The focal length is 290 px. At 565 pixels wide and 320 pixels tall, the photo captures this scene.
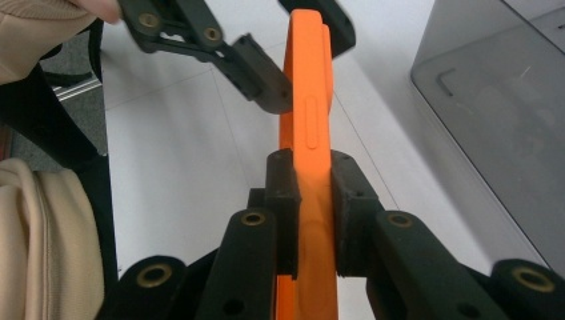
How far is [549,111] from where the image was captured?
132 mm

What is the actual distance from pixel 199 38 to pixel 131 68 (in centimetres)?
22.2

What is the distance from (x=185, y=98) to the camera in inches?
10.35

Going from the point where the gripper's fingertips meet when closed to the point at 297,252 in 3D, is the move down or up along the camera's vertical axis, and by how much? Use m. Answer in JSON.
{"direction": "down", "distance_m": 0.017}

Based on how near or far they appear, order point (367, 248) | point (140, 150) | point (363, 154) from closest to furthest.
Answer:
point (367, 248)
point (363, 154)
point (140, 150)

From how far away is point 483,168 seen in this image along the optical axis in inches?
7.65

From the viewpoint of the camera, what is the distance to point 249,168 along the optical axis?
0.226 meters

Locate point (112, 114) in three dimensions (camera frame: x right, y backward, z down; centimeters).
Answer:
(-15.7, -26.7, -4.2)

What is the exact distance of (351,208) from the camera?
0.070 metres

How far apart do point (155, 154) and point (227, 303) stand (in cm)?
22.2

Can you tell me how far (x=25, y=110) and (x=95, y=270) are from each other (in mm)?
250

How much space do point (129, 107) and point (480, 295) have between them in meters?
0.289

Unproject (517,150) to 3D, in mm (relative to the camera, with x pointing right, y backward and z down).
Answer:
(130, -159, -5)

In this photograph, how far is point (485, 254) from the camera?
0.178 metres

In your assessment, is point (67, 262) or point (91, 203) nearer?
point (67, 262)

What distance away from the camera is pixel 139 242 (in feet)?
0.704

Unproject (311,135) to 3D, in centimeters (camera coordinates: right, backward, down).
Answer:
(0.8, -8.1, -0.7)

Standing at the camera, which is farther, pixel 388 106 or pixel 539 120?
pixel 388 106

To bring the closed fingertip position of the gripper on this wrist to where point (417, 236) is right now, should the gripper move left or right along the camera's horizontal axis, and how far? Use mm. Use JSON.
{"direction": "right", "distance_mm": 20}

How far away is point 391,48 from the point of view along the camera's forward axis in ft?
0.831

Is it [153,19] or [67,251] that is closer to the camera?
[153,19]

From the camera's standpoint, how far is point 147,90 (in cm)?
27.3

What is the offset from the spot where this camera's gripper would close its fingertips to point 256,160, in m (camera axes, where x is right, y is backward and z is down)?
(-0.029, -0.115, -0.006)

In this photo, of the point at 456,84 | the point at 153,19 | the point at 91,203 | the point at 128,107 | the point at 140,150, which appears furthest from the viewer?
the point at 91,203

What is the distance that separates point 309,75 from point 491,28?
11.8cm

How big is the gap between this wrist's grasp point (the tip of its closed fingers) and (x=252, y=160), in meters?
0.120

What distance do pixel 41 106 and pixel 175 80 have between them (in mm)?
250
